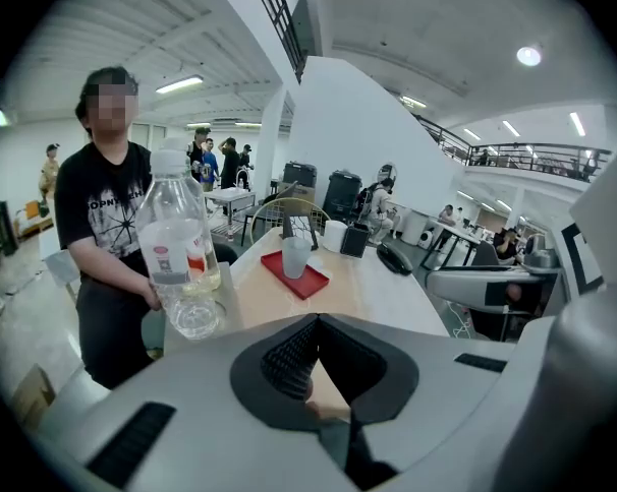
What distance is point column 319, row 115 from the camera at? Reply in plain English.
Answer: Seen from the camera, point column 319, row 115 lies at a depth of 249 centimeters.
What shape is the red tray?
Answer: The red tray is rectangular.
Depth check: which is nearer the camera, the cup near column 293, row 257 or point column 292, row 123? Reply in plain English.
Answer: In this photo, of the cup near column 293, row 257 and point column 292, row 123, the one closer to the camera is the cup near column 293, row 257.
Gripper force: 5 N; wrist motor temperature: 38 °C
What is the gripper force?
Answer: The gripper force is 5 N.
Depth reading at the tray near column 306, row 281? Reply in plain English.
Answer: The tray near column 306, row 281 appears at a camera distance of 42 centimeters.
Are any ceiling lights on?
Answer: Yes, several ceiling lights are on.
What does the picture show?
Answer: A gripper with dark jaws faces a table in a busy white room, with a clear bottle in view and a person in a black T-shirt standing on the left.
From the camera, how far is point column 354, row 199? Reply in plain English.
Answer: Point column 354, row 199 appears at a camera distance of 249 centimeters.
